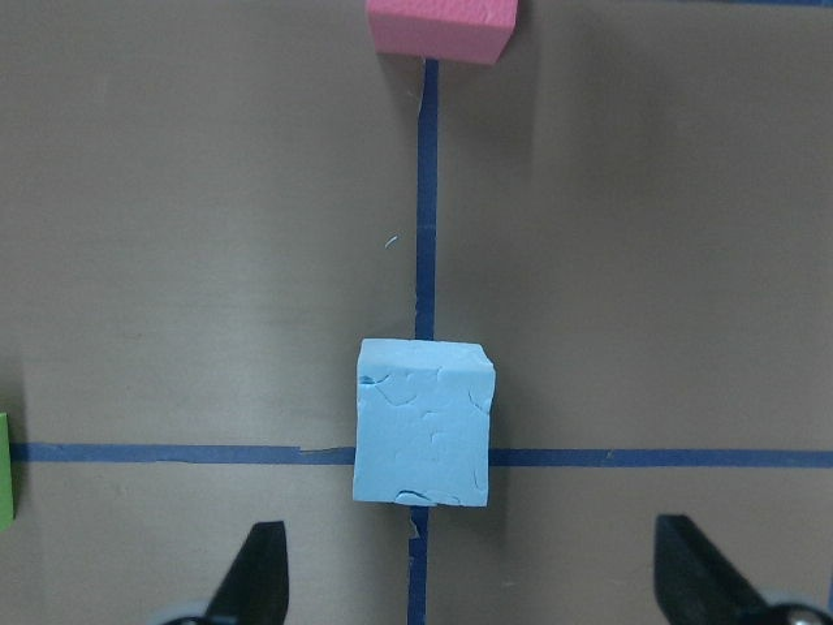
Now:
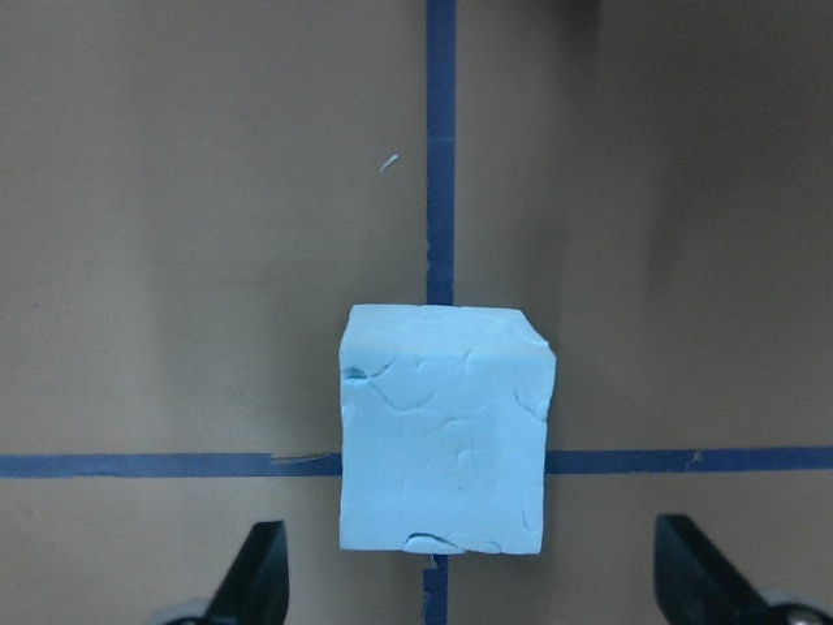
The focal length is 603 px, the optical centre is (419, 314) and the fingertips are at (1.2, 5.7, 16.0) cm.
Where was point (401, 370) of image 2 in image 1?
[396, 378]
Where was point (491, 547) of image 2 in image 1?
[453, 501]
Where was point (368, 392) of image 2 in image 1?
[375, 393]
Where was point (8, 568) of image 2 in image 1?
[97, 533]
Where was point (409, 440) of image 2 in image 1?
[400, 426]
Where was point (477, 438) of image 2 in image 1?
[444, 424]
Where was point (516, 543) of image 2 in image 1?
[470, 498]
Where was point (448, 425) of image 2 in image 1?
[426, 416]
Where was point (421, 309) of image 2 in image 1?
[411, 342]
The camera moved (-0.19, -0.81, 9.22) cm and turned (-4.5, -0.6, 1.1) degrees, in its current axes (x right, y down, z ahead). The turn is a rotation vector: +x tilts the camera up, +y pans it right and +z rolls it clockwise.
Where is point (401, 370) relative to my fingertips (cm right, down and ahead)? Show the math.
Match in image 1: (396, 378)
Lens distortion: small
Corrected for the turn = (396, 378) rotated by (4.5, 0.6, -1.1) degrees = (403, 331)
Shift in y = 331 − 370 = -39 px
Pixels from centre = 331 − 314 = 17 px
Depth = (focal length × move down − pixels from centre × move ahead) / shift = (603 × (-0.81) − 17 × 9.22) / (-39) = (-488.43 − 156.74) / (-39) = -645.17 / (-39) = 16.5 cm
Right of the camera = (x − centre x) × depth / focal length = (401 − 419) × 16.5 / 603 = -0.5 cm
Down from the camera = (y − centre y) × depth / focal length = (370 − 314) × 16.5 / 603 = 1.5 cm
From the fingertips = (right, down, depth) − fingertips = (-0.5, 1.5, 16.5) − (1.2, 5.7, 16.0) = (-1.7, -4.2, 0.5) cm
Between the fingers? no
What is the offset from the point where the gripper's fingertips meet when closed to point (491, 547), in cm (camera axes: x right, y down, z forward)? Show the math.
Match in image 1: (453, 501)
Lens distortion: small
Corrected for the turn = (453, 501) rotated by (4.5, 0.6, -1.1) degrees = (462, 450)
Shift in y = 450 − 547 = -97 px
Pixels from centre = 450 − 314 = 136 px
Depth = (focal length × move down − pixels from centre × move ahead) / shift = (603 × (-0.81) − 136 × 9.22) / (-97) = (-488.43 − 1253.92) / (-97) = -1742.35 / (-97) = 18.0 cm
Right of the camera = (x − centre x) × depth / focal length = (491 − 419) × 18.0 / 603 = 2.1 cm
Down from the camera = (y − centre y) × depth / focal length = (547 − 314) × 18.0 / 603 = 7.0 cm
From the fingertips = (right, down, depth) − fingertips = (2.1, 7.0, 18.0) − (1.2, 5.7, 16.0) = (0.9, 1.3, 2.0) cm
Between the fingers? no
